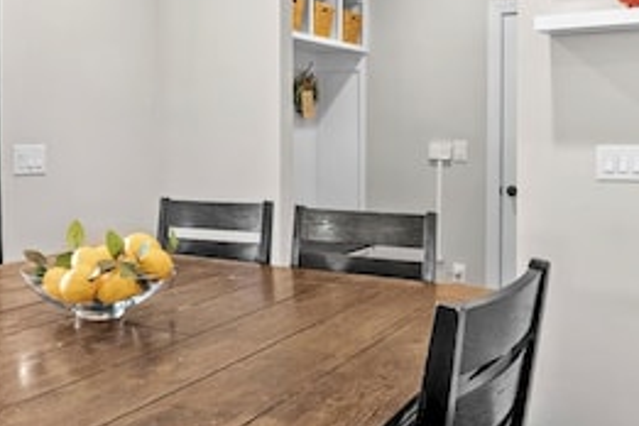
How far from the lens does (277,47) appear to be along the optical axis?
3.52 m

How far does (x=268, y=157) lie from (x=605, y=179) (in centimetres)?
148

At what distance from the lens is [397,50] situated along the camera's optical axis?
4.99 metres

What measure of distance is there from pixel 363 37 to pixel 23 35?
8.25 feet

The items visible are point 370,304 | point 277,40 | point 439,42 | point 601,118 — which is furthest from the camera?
point 439,42

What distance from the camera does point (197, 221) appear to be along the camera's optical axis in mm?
2466

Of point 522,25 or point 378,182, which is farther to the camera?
point 378,182

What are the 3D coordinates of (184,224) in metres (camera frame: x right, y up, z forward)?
(-0.46, -0.03, 2.48)

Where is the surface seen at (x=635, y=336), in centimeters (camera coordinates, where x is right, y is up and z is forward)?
(109, -42, 285)

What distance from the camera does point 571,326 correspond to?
2.95m

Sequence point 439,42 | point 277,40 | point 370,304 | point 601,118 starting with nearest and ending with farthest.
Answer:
point 370,304 < point 601,118 < point 277,40 < point 439,42

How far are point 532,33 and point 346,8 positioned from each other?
207 centimetres

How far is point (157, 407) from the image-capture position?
43.8 inches

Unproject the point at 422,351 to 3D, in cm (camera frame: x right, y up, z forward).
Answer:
(18, -24, 142)

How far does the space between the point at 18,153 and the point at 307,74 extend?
233cm

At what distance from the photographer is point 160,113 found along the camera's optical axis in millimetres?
3856

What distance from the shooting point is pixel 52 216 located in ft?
10.7

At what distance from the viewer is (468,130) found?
15.7 ft

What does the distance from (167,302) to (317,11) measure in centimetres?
285

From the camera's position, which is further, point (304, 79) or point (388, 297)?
point (304, 79)

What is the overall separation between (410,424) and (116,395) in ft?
1.45

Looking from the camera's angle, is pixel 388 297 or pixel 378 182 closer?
pixel 388 297

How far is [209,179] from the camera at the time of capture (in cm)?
376
